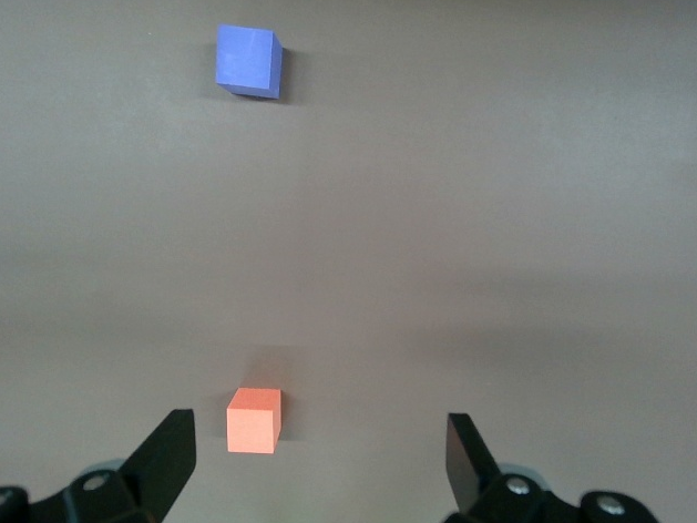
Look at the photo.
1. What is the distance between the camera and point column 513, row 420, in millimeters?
Point column 513, row 420 sits about 608mm away.
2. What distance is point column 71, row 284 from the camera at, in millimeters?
Roughly 573mm.
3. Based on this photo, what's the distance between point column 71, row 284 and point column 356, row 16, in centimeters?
About 50cm.
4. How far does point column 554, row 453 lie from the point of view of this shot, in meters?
Estimated at 0.62m.
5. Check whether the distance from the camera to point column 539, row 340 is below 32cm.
no
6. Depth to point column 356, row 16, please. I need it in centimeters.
Close to 50cm.
